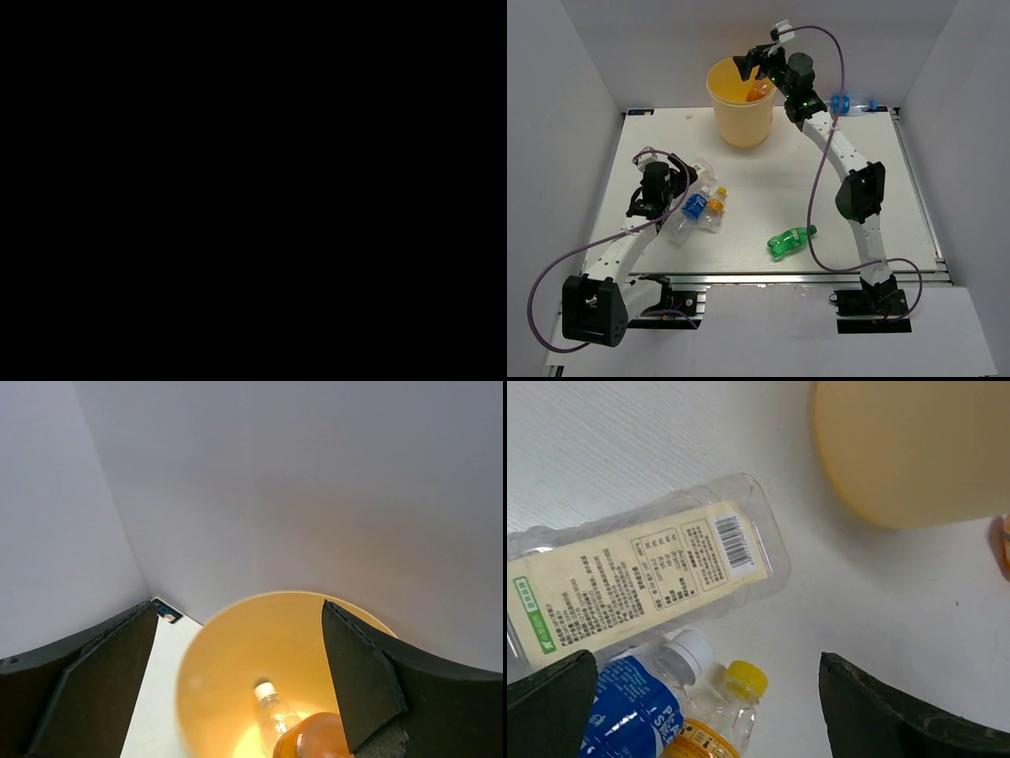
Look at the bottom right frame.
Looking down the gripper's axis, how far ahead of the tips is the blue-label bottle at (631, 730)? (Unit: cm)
0.6 cm
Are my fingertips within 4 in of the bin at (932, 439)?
no
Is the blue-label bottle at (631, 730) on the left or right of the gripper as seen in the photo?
left
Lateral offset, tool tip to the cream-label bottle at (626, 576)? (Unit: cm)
left by 4.1 cm
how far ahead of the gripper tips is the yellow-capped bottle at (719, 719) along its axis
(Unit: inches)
2.1 in
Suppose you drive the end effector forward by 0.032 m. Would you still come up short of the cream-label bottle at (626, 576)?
yes
